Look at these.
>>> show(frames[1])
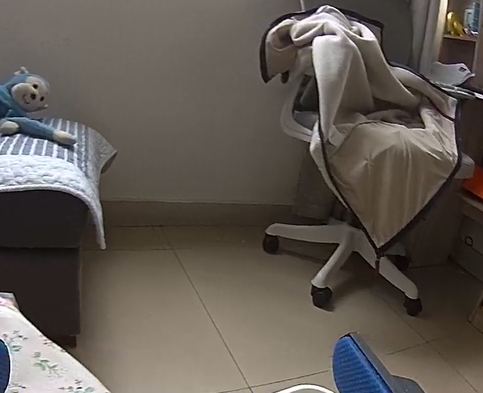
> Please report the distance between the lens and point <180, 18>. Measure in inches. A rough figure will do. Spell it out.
Forty-five inches
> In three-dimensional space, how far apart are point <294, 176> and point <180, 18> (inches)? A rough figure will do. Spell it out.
Twenty-eight inches
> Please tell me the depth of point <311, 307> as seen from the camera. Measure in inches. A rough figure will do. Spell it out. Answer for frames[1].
Forty-two inches
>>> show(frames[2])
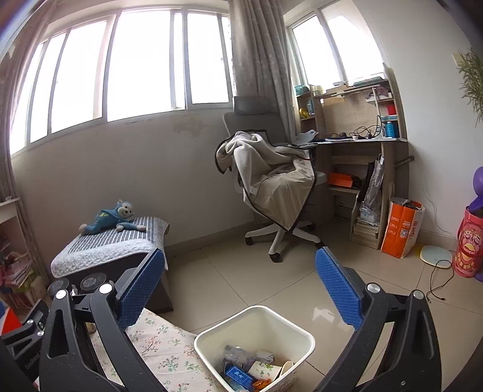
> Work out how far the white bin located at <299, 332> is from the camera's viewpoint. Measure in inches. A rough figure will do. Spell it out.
Thirteen inches
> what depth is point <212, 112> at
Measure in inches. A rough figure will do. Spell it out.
Fifty-two inches
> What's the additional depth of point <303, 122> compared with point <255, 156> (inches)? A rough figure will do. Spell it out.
Twenty-six inches
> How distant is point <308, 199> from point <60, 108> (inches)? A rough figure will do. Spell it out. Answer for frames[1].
Thirty-seven inches
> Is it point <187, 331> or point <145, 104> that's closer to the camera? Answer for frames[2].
Point <187, 331>
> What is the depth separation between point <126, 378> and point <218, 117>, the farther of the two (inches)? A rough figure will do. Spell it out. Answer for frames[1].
Twenty-five inches
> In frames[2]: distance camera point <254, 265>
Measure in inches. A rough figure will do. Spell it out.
Forty-three inches
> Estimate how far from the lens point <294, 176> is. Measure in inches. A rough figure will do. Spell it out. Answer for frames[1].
Sixty-one inches
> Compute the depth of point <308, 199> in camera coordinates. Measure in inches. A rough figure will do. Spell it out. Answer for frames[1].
Sixty inches
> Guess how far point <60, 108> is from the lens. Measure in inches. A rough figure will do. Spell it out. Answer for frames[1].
Forty-three inches
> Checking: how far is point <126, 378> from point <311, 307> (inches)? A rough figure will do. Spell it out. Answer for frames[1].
Twenty-two inches
